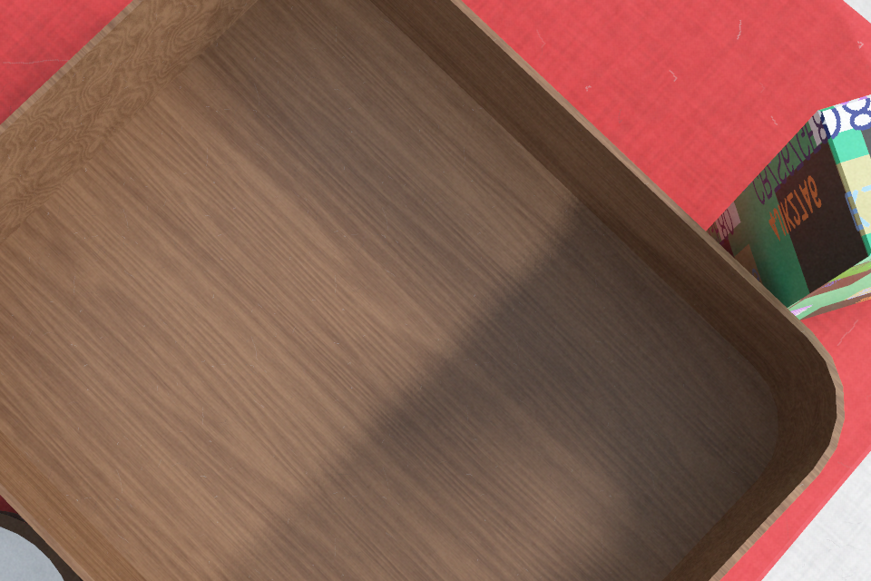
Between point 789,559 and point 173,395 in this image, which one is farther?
point 789,559

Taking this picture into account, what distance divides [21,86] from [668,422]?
0.265m

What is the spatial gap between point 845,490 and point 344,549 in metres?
0.724

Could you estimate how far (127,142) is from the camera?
56.5cm

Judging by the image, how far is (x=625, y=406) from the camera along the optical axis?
552 mm

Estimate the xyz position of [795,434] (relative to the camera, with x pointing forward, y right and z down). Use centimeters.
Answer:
(52.4, 12.1, 4.8)

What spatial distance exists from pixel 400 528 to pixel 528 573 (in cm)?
4.7

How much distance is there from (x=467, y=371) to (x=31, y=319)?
0.514 ft

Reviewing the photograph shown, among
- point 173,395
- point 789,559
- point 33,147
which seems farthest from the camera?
point 789,559

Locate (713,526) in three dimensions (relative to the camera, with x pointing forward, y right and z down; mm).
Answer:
(544, 97, 83)

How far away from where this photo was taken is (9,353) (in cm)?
55.3

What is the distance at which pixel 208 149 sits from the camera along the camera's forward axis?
565 millimetres

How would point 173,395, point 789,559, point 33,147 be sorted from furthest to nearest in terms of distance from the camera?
point 789,559
point 173,395
point 33,147

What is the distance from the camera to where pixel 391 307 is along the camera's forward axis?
0.557 meters

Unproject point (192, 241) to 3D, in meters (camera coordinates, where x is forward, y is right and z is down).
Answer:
(0.560, -0.087, -0.017)

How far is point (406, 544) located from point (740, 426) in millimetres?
125

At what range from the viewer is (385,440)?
0.549 meters

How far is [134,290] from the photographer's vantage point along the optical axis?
0.557 metres

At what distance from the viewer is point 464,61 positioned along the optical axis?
21.15 inches

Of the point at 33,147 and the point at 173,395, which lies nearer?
the point at 33,147

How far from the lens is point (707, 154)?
570 millimetres

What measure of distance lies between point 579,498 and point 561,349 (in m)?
0.053
